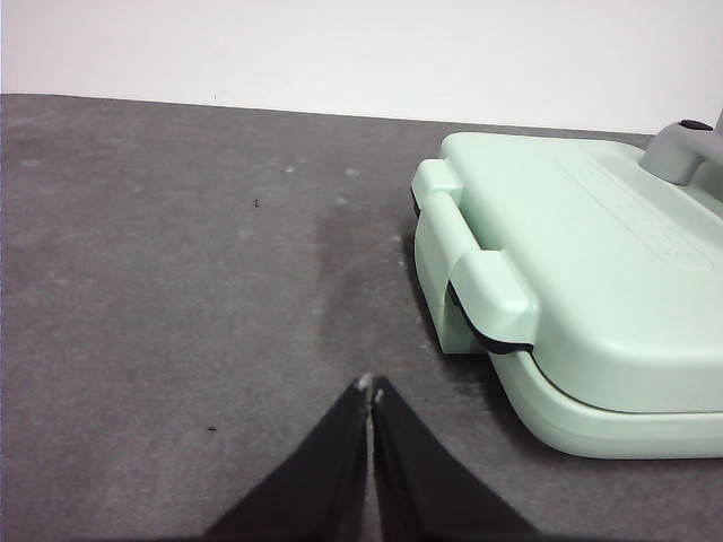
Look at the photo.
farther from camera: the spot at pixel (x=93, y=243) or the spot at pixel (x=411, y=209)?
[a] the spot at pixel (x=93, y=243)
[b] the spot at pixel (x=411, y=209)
[b]

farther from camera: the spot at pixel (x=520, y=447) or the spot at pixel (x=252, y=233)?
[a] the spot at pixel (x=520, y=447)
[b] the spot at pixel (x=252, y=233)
[b]

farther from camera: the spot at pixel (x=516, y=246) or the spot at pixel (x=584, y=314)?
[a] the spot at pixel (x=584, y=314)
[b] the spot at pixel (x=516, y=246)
[b]

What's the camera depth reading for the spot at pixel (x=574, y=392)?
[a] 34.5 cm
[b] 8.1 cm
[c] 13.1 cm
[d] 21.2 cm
[d]

